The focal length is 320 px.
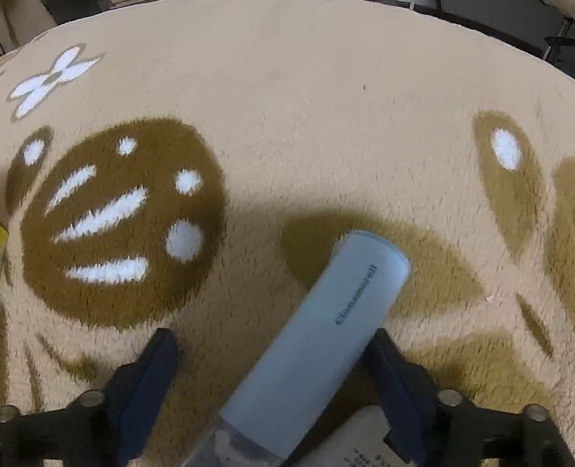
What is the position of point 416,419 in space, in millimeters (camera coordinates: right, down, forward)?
(33, 46, 66)

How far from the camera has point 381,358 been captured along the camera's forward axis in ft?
0.31

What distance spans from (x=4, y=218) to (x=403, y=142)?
236 mm

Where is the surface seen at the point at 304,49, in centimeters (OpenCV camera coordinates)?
(1.3, -12.9, 20.0)

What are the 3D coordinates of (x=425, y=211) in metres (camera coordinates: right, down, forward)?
(0.065, -0.011, 0.143)

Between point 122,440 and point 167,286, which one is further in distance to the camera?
point 167,286

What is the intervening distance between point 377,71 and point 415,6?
1125 mm

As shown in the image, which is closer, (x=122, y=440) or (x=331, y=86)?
(x=122, y=440)

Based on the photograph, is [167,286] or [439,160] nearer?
[167,286]

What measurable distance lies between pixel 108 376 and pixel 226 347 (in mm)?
54

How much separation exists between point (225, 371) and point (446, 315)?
9.4cm

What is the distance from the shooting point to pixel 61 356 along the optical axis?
112 millimetres

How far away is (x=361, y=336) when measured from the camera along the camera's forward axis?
0.328 ft

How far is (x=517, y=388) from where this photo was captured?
0.11 m

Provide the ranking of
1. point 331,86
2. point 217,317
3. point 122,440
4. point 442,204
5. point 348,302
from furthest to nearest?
point 331,86 > point 442,204 > point 217,317 > point 348,302 > point 122,440

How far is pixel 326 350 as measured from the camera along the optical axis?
0.316 ft

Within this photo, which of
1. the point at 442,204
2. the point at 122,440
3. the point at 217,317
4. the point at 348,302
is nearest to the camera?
the point at 122,440

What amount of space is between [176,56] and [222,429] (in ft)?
0.74

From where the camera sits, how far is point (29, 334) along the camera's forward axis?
4.52 inches

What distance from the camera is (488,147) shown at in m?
0.16

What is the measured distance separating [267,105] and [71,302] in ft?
0.47

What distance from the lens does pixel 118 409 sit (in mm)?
64

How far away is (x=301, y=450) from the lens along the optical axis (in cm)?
10.1
